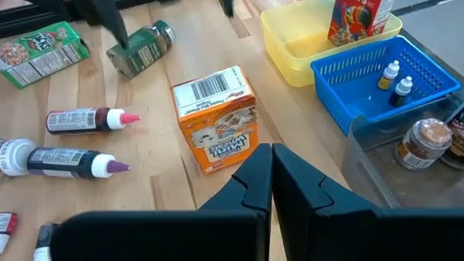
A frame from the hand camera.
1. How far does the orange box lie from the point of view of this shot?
Maybe 254 mm.
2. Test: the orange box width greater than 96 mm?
no
